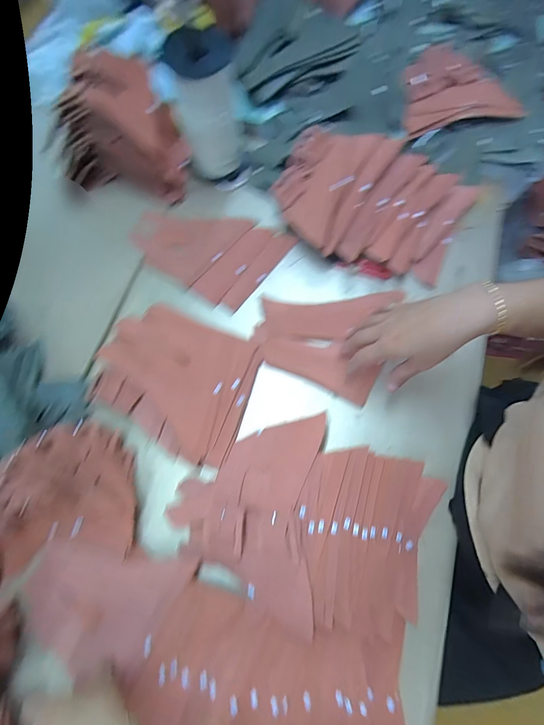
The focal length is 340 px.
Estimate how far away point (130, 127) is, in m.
0.472
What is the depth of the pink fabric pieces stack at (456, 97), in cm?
55.9
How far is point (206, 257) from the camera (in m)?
0.536
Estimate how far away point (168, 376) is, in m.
0.419
